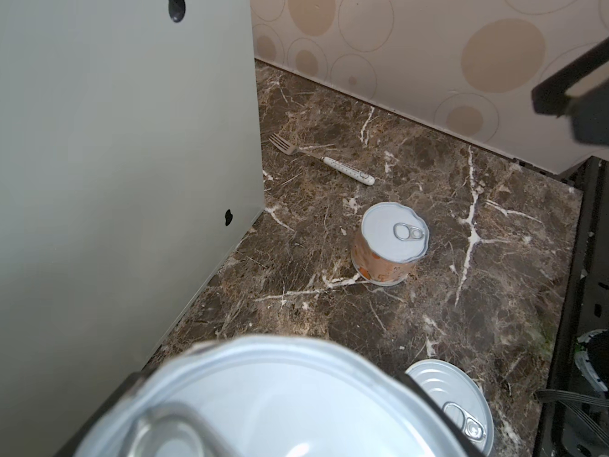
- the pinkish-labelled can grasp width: 0.069 metres
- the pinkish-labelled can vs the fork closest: the pinkish-labelled can
